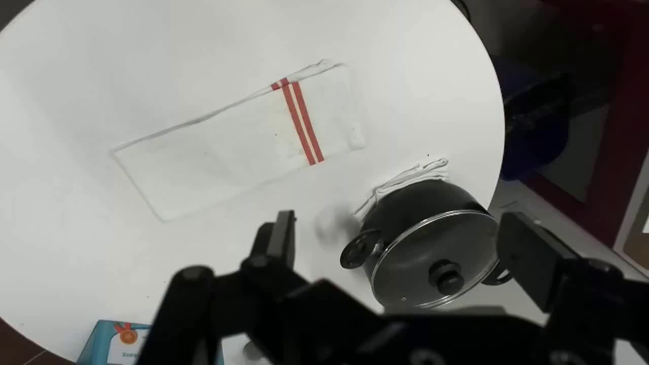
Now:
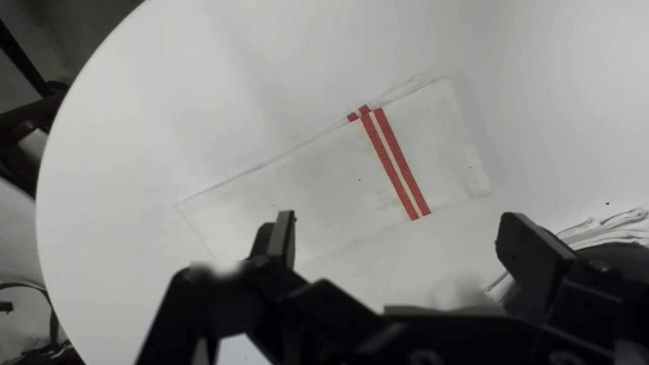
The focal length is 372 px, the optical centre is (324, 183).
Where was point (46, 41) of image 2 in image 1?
out of view
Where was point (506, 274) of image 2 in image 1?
[368, 201]
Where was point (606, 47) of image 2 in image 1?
[437, 57]
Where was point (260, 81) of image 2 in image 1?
[203, 50]
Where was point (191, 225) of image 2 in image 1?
[124, 169]
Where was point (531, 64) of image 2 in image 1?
[395, 62]
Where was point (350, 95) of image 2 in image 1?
[275, 69]
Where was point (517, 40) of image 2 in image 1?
[389, 45]
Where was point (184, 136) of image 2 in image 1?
[125, 90]
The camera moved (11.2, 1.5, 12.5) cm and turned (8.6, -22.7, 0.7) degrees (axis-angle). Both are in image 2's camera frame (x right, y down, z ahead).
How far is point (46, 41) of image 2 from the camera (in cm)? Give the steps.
Same point in image 1: out of view, so can't triangulate
Estimated depth ≈ 111.2 cm
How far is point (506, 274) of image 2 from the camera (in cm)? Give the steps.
Same point in image 1: (368, 201)
Lens distortion: small
Corrected for the turn = (368, 201) rotated by (-8.6, 22.7, -0.7) degrees = (538, 264)
Parallax in x = 538 - 506 = 32 px
Pixels from centre = 538 - 324 = 214 px
Depth = (focal length · move right - pixels from centre · move ahead) / parallax = (372 · 11.2 - 214 · 12.5) / 32 = (4166.4 - 2675) / 32 = 1491.4 / 32 = 46.6 cm
